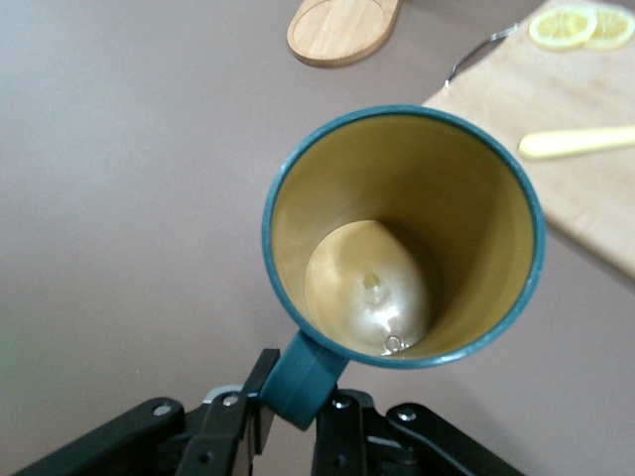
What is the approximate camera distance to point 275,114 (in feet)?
1.50

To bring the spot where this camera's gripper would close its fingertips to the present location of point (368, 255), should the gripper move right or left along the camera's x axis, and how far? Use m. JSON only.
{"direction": "right", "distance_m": 0.033}

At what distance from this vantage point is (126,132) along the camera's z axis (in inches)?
19.96

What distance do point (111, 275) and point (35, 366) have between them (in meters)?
0.11

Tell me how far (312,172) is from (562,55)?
389 millimetres

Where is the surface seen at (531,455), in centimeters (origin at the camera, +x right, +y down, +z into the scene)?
(14.3, 14.5, 25.8)

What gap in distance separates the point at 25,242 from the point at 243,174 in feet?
0.93

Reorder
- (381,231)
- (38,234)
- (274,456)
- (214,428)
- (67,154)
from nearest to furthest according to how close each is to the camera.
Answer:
1. (214,428)
2. (381,231)
3. (274,456)
4. (38,234)
5. (67,154)

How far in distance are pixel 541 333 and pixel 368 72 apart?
335mm

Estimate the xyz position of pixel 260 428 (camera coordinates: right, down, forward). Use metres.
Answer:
(-0.020, 0.063, 0.129)

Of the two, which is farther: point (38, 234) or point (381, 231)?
point (38, 234)

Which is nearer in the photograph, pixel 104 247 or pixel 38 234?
pixel 104 247

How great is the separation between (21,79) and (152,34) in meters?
0.24

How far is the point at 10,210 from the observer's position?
1.610 ft

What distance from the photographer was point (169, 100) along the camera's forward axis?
0.52 metres

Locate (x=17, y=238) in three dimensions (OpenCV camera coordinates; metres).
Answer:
(-0.370, -0.005, 0.465)

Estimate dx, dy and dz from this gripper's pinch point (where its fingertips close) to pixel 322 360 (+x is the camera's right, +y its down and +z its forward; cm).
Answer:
(1.1, -2.6, -4.7)

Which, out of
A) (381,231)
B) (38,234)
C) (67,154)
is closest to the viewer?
(381,231)

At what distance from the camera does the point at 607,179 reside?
316 millimetres

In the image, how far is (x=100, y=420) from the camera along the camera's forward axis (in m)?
0.34

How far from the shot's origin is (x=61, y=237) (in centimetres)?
44.9

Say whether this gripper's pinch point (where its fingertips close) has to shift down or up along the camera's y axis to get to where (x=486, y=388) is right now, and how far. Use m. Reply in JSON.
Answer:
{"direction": "down", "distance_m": 0.046}

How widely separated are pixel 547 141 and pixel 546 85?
2.82 inches

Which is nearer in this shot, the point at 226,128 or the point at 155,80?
the point at 226,128

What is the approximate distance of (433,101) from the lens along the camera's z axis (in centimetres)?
39.4

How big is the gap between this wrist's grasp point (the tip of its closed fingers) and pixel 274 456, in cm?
16.7

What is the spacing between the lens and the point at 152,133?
0.49m
